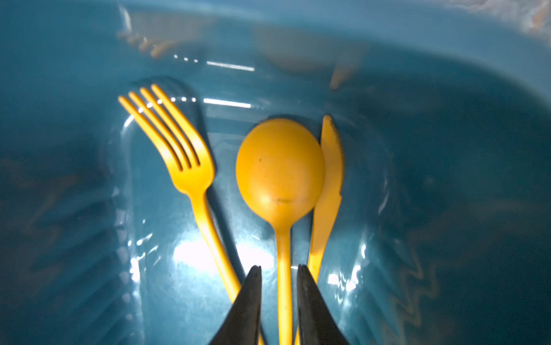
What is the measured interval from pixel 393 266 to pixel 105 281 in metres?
0.147

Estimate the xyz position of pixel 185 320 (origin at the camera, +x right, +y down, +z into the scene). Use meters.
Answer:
(-0.062, 0.095, 0.127)

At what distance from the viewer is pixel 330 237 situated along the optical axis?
105 millimetres

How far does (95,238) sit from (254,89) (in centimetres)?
10.2

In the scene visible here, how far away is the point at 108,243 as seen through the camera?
10.1cm

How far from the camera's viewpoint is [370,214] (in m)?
0.099

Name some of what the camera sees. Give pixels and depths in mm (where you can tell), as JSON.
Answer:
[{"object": "knife", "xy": [331, 179], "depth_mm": 95}, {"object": "round-bowled spoon", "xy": [280, 167]}, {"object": "four-tined fork", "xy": [184, 161], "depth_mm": 96}]

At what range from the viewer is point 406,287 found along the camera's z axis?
8.1 cm

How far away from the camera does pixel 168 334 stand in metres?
0.130

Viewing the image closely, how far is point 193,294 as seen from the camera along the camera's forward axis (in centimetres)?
12.1

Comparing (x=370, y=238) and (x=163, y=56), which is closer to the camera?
(x=163, y=56)

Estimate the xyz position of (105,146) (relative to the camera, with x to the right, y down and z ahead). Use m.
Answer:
(-0.078, -0.008, 0.087)

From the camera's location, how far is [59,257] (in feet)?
0.265

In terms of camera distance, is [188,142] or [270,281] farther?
[270,281]

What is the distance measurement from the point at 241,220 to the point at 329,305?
0.073m

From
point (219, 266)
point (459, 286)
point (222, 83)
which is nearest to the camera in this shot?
point (459, 286)

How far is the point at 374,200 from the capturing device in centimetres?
9.6

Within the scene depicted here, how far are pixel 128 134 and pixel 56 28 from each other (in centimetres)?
4.8
